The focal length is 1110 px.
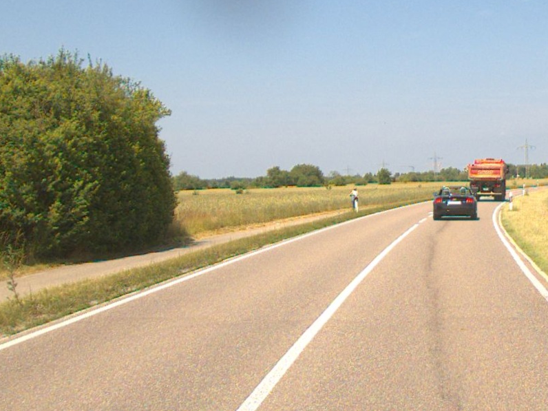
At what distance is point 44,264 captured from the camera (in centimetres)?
3153

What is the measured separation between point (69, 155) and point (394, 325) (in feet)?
71.0

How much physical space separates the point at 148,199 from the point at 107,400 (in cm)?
2964

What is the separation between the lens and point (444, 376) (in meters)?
8.94

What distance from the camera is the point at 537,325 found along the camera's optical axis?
39.3ft

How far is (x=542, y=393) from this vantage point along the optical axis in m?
8.06

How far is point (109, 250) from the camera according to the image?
118 ft

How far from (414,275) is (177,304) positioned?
5297 mm

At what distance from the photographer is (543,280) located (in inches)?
686

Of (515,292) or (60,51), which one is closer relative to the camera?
(515,292)

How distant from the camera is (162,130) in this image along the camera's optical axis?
130 feet

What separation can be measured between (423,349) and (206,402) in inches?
115

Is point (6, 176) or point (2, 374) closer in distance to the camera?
point (2, 374)

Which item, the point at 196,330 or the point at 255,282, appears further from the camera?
the point at 255,282

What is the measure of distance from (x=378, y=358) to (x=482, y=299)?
5210 mm

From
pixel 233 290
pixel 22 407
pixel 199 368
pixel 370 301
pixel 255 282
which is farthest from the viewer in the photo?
pixel 255 282

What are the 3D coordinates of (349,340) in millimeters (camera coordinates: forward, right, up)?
(11017, 744, -1267)

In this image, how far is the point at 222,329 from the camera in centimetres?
1203

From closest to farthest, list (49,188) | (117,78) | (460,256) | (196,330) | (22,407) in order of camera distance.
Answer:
(22,407) < (196,330) < (460,256) < (49,188) < (117,78)

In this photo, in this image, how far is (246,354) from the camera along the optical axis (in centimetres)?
1019

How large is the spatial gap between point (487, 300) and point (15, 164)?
19080 mm

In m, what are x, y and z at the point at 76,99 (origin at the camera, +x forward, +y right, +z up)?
(33.15, -5.61, 2.92)

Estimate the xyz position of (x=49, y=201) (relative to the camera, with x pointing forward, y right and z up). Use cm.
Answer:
(3229, -619, 13)
